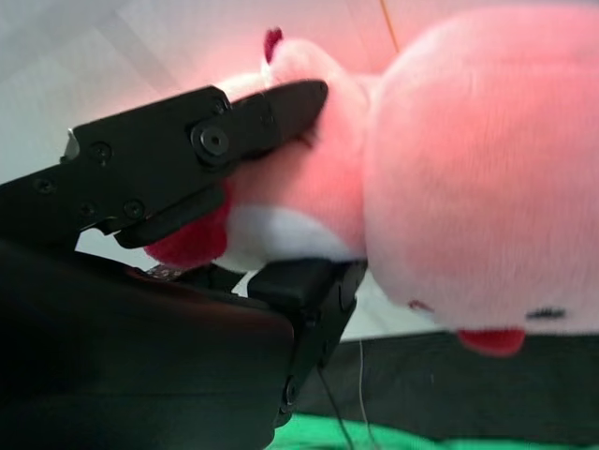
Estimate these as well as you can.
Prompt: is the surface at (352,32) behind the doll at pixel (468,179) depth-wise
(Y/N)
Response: Y

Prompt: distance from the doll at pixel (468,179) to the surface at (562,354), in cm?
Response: 69.3 centimetres

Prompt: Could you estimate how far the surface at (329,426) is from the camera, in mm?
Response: 707 millimetres

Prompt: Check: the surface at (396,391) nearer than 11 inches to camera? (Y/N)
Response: N

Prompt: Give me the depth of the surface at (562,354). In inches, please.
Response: 23.8 inches

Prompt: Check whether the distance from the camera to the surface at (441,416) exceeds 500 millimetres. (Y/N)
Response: Y

